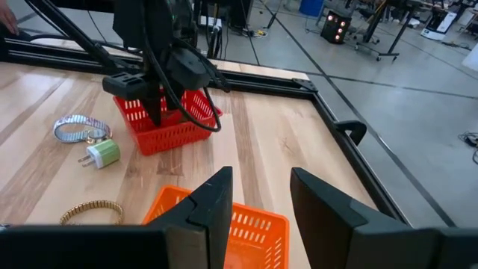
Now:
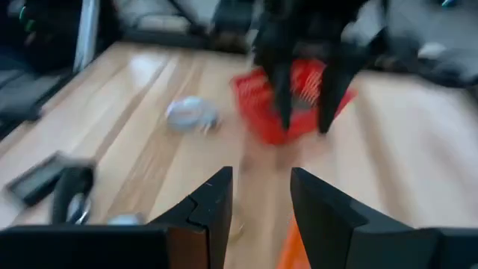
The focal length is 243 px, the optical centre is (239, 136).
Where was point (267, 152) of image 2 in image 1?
[152, 159]
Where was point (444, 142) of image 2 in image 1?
[295, 144]
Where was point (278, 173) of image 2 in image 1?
[160, 176]
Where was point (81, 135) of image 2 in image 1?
out of view
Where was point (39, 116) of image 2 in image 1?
out of view
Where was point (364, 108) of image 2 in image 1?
[241, 121]
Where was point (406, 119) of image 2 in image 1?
[272, 129]
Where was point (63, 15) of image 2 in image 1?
out of view
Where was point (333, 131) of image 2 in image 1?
[211, 139]
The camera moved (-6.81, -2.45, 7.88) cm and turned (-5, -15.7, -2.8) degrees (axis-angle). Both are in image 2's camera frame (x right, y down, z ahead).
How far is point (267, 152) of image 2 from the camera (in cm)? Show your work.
Match in image 1: (152, 159)
Lens distortion: small
Without the rotation = (152, 159) rotated by (5, 15.7, 2.8) degrees = (222, 134)
Parallax in x = 222 - 267 = -45 px
Pixels from centre = 222 - 239 = -17 px
Depth = (focal length × move right - pixels from centre × move ahead) / parallax = (243 × (-6.81) - (-17) × 7.88) / (-45) = (-1654.83 - (-133.96)) / (-45) = -1520.87 / (-45) = 33.8 cm
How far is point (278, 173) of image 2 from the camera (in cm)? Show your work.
Match in image 1: (160, 176)
Lens distortion: small
Without the rotation = (160, 176) rotated by (5, 15.7, 2.8) degrees = (228, 151)
Parallax in x = 228 - 278 = -50 px
Pixels from centre = 228 - 239 = -11 px
Depth = (focal length × move right - pixels from centre × move ahead) / parallax = (243 × (-6.81) - (-11) × 7.88) / (-50) = (-1654.83 - (-86.68)) / (-50) = -1568.15 / (-50) = 31.4 cm
